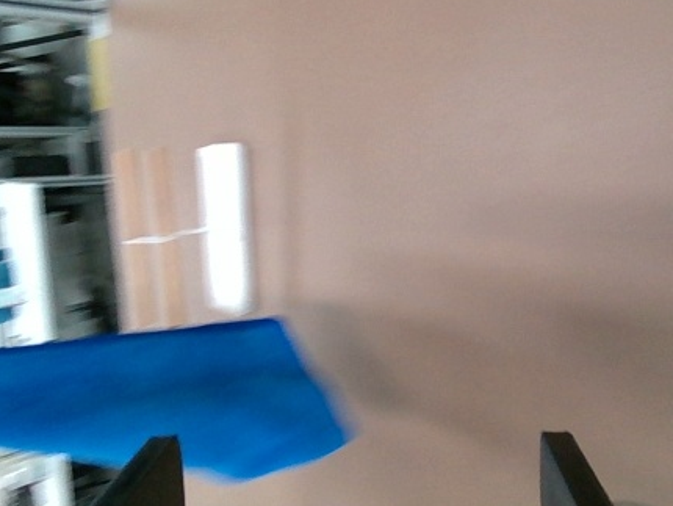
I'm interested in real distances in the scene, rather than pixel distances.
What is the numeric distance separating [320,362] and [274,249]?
0.16m

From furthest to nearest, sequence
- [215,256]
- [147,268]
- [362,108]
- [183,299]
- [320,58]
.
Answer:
[147,268], [183,299], [215,256], [320,58], [362,108]

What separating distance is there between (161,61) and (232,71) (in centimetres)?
27.0

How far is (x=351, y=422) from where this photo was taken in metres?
0.72

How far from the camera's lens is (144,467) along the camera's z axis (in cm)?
13.9

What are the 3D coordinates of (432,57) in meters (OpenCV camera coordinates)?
(0.087, -0.177, 0.534)

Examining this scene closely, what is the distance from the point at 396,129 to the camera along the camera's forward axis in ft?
1.92

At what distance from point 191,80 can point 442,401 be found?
650mm

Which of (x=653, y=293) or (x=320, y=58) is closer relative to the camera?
(x=653, y=293)

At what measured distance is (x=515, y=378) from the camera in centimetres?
50.7

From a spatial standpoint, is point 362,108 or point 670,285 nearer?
point 670,285

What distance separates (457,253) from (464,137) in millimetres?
104

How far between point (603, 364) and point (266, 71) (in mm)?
544

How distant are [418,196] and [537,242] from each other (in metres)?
0.14

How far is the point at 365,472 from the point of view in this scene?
27.83 inches

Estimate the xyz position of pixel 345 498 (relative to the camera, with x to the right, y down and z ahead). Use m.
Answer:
(0.012, 0.298, 0.752)

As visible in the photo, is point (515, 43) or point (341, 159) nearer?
point (515, 43)

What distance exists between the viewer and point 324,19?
660 mm

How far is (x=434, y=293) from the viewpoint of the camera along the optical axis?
1.888 feet

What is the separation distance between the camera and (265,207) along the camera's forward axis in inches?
32.30

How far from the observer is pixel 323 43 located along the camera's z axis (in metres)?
0.67

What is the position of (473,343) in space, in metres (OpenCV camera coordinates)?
(0.124, 0.082, 0.541)

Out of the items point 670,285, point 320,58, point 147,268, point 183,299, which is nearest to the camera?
point 670,285
